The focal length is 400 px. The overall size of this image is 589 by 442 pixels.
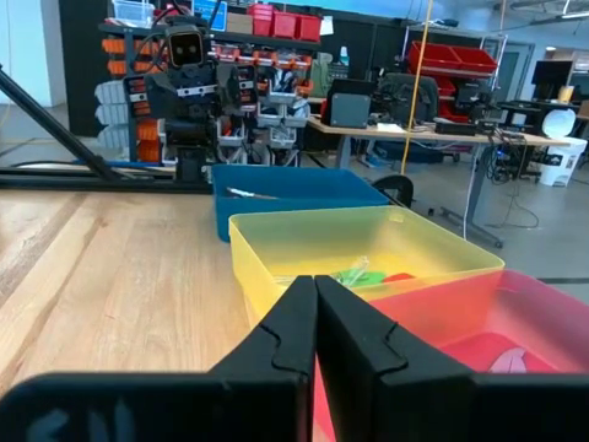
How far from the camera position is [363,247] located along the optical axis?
1.849 ft

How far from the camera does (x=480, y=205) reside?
307.6 centimetres

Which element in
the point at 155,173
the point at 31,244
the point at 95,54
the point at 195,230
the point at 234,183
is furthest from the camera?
the point at 95,54

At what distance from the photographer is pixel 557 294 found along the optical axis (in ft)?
1.222

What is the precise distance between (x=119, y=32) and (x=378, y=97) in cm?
167.4

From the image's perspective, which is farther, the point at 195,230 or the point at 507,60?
the point at 507,60

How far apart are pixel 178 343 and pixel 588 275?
9.892ft

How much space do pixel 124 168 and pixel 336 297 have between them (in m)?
0.829

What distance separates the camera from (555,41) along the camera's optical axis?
4824mm

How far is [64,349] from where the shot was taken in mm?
324

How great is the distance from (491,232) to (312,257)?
302.9cm

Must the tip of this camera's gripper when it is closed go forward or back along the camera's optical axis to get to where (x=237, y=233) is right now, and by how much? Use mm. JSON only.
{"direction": "forward", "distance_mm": 319}

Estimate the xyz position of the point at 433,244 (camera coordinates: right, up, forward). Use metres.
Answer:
(0.175, -0.030, 0.511)

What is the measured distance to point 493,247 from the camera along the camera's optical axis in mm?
2905

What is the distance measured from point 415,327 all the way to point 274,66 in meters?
2.012

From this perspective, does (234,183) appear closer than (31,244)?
No

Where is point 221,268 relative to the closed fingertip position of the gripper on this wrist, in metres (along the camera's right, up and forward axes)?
(-0.095, -0.039, 0.379)

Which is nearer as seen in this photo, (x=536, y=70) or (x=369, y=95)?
(x=369, y=95)

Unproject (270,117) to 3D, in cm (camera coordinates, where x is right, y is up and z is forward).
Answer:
(-13.7, 57.8, 221.9)

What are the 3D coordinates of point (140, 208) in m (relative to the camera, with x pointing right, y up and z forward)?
(-0.254, 0.021, 0.641)

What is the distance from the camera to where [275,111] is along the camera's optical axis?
2248mm

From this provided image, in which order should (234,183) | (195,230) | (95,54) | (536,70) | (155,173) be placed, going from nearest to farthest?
(195,230) < (234,183) < (155,173) < (95,54) < (536,70)

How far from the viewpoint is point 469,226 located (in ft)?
10.195

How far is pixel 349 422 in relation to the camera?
0.074 metres

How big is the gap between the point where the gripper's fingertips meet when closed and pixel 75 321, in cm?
33.5

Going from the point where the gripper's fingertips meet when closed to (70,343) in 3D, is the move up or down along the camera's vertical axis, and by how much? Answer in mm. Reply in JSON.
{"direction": "down", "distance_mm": 86}

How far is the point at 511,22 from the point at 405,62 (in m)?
1.546
